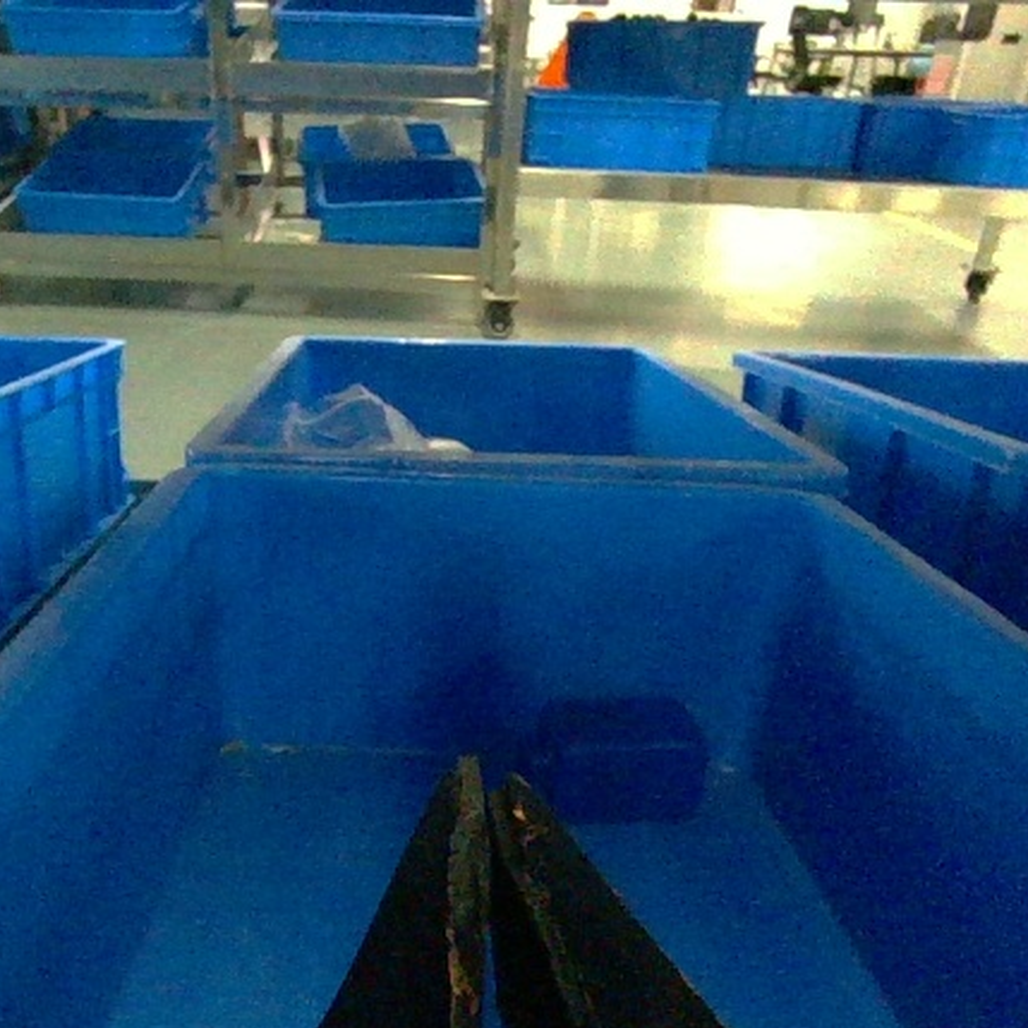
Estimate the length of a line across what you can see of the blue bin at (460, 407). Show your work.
Physical size ≈ 34.2 cm
Endpoints: (238, 397), (764, 421)
Size in pixels = √((764 - 238)² + (421 - 397)²) = 527 px
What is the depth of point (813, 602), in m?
0.45
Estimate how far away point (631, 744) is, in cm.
45.7
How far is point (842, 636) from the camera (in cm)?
42.1
